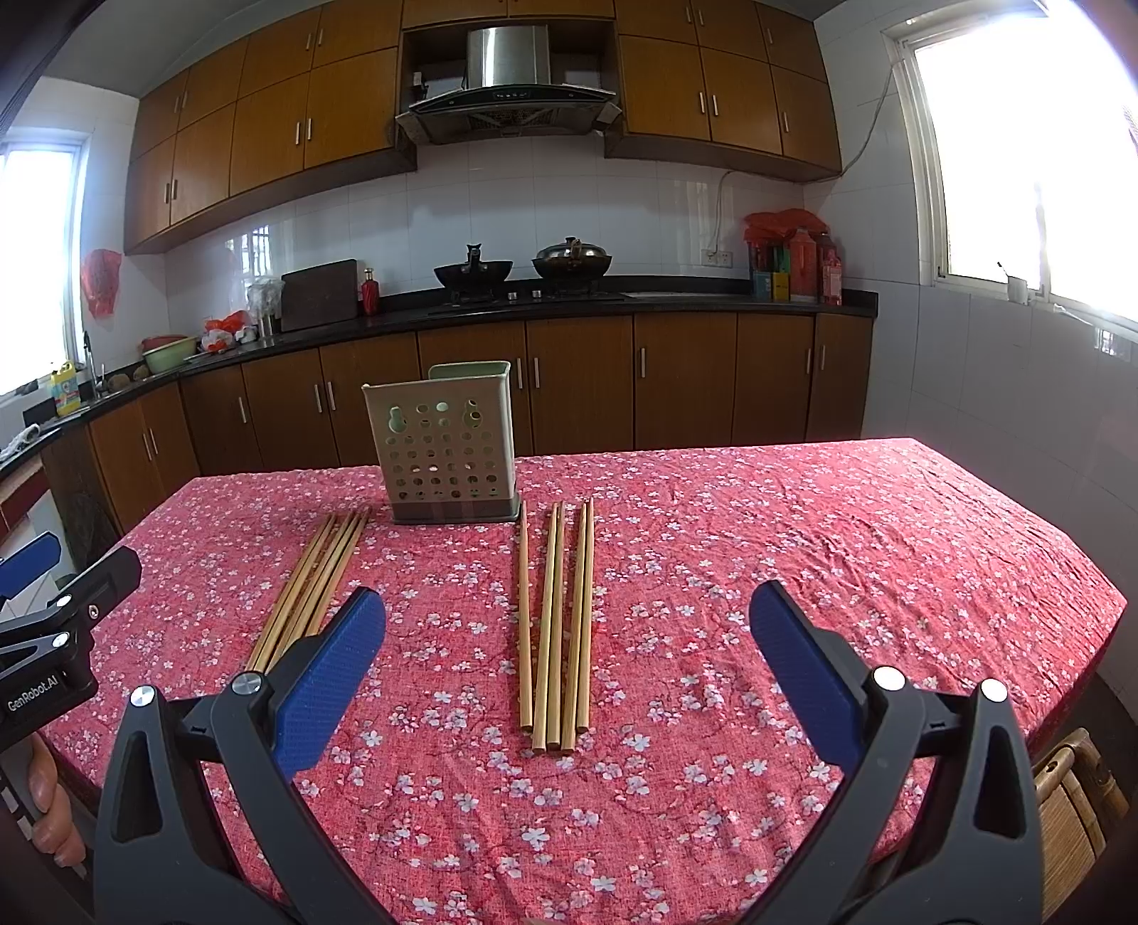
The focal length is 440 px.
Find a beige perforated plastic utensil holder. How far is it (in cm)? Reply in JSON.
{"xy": [444, 432], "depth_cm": 37.4}
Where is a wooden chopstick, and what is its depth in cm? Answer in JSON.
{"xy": [551, 541], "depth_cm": 36.8}
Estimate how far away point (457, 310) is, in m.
1.459
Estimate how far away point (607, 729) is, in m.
0.204
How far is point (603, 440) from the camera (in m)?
1.617
